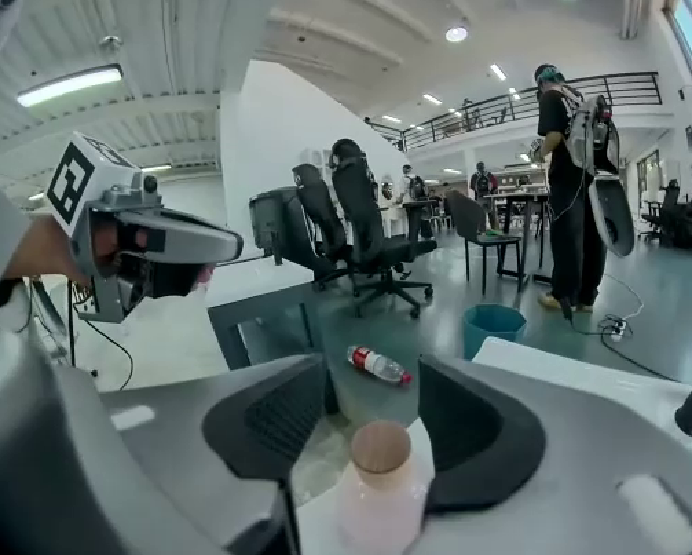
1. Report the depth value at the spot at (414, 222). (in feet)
3.8 feet
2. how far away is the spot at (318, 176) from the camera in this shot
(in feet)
5.1 feet
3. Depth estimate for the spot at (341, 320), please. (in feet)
4.8 feet
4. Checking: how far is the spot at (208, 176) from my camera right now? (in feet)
14.0 feet
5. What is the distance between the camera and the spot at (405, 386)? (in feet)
2.6 feet
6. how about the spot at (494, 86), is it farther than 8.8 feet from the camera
yes
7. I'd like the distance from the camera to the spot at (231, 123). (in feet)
6.3 feet
